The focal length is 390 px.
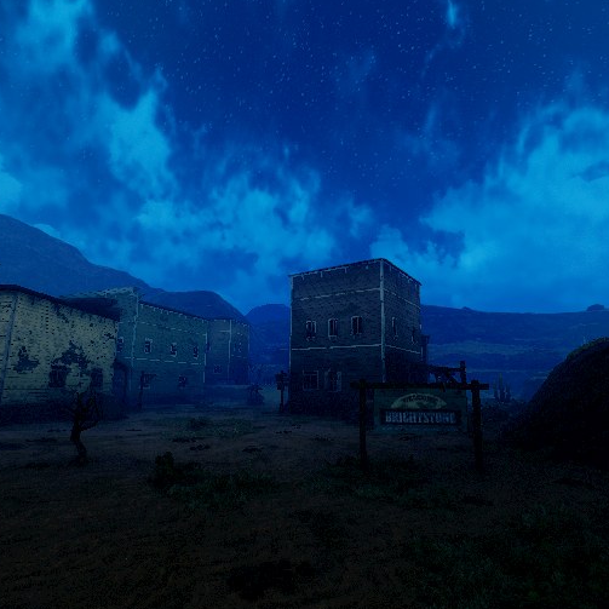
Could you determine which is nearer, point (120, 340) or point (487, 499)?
point (487, 499)

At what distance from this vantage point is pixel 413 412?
9827 millimetres

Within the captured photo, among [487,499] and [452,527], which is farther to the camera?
[487,499]

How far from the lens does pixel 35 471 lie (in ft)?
30.1

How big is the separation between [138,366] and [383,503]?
4075cm

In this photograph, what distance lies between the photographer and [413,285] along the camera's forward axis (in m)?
32.8

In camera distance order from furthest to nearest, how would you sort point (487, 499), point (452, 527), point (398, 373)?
point (398, 373), point (487, 499), point (452, 527)

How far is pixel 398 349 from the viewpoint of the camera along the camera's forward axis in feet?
93.9

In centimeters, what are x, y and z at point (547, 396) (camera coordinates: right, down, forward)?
(812, 308, 1266)

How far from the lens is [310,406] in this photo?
29008 millimetres

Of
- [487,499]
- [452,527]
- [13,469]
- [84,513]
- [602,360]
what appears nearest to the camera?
[452,527]

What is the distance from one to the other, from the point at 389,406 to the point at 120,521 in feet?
21.2

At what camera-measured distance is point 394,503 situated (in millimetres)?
6937

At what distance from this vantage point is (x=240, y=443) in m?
14.1

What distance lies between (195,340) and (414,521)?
47956 millimetres

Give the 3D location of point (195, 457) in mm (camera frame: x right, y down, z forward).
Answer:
(-3202, 4525, 11384)

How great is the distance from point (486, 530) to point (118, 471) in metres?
8.18

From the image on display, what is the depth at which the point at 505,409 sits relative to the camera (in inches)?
1021

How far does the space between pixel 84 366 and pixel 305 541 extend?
26.6m

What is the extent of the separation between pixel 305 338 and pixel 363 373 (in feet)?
18.7

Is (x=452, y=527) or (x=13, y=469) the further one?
(x=13, y=469)

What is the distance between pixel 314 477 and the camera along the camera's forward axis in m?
8.79

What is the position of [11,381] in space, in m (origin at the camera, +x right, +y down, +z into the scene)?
(-15.68, 4.19, 20.97)
